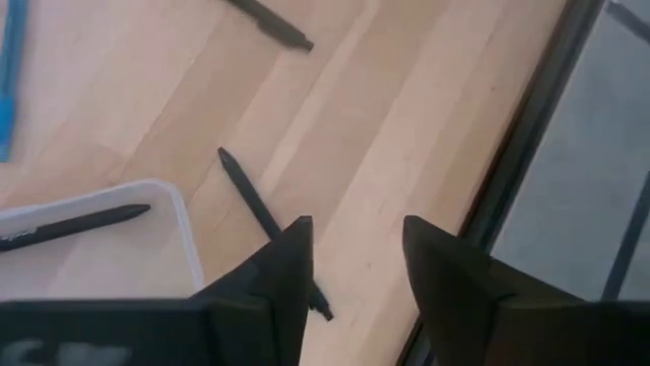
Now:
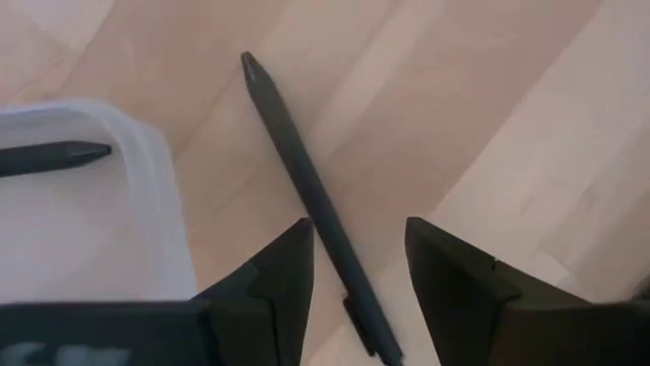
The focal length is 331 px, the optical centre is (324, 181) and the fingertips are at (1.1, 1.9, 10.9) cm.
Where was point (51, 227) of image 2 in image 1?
[117, 257]
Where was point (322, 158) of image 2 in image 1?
[266, 198]
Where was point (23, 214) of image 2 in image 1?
[100, 251]
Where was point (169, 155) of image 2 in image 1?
[184, 206]
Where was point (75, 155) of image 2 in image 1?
[132, 211]
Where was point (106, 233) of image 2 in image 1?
[149, 256]
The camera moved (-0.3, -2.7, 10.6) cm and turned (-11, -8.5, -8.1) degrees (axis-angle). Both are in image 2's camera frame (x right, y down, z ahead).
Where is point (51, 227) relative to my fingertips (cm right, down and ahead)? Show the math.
Match in image 1: (117, 257)
Lens distortion: small
Corrected for the turn = (117, 257) rotated by (11, 8.5, 8.1) degrees = (179, 165)
Parallax in x = 179 - 51 = 128 px
Pixels from centre = 179 - 324 = -145 px
Depth = (focal length * move right - pixels from centre * move ahead) / parallax = (331 * (-0.3) - (-145) * 10.6) / 128 = (-99.3 - (-1537)) / 128 = 1437.7 / 128 = 11.2 cm
Right of the camera ≈ -9.4 cm
Down from the camera ≈ 1.6 cm
From the fingertips = (right, down, depth) - fingertips = (-9.4, 1.6, 11.2) - (1.1, 1.9, 10.9) = (-10.5, -0.3, 0.3) cm
Between the fingers? no
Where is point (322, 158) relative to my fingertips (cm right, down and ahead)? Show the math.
Match in image 1: (266, 198)
Lens distortion: small
Corrected for the turn = (266, 198) rotated by (11, 8.5, 8.1) degrees = (318, 130)
Parallax in y = 130 - 158 = -28 px
Pixels from centre = 130 - 181 = -51 px
Depth = (focal length * move down - pixels from centre * move ahead) / parallax = (331 * (-2.7) - (-51) * 10.6) / (-28) = (-893.7 - (-540.6)) / (-28) = -353.1 / (-28) = 12.6 cm
Right of the camera = (x - centre x) * depth / focal length = (322 - 324) * 12.6 / 331 = -0.1 cm
Down from the camera = (y - centre y) * depth / focal length = (158 - 181) * 12.6 / 331 = -0.9 cm
From the fingertips = (right, down, depth) - fingertips = (-0.1, -0.9, 12.6) - (1.1, 1.9, 10.9) = (-1.2, -2.8, 1.7) cm
Between the fingers? no
